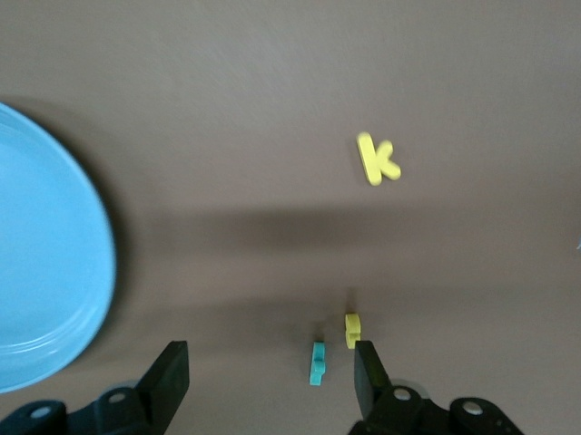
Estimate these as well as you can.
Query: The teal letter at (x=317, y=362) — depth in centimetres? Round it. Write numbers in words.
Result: twenty-five centimetres
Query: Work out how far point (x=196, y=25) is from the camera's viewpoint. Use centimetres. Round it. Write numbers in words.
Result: twenty-two centimetres
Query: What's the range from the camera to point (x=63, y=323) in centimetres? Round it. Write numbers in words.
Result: twenty-four centimetres
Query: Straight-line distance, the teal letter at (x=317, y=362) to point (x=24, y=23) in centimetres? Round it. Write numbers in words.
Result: twenty-nine centimetres
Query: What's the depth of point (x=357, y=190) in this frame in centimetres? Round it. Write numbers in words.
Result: twenty-four centimetres
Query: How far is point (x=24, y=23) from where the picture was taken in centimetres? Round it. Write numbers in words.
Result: twenty-one centimetres
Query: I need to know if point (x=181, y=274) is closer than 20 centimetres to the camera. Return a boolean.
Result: false
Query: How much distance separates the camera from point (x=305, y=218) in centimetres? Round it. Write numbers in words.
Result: twenty-four centimetres
